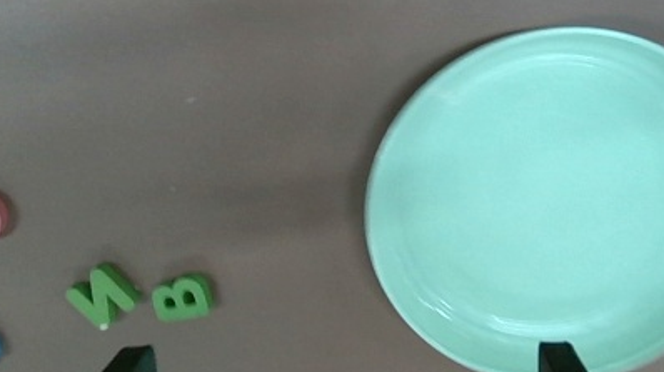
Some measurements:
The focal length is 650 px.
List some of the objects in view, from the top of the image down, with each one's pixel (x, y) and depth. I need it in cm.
- green letter: [107, 291], 36.6 cm
- green letter: [189, 296], 37.3 cm

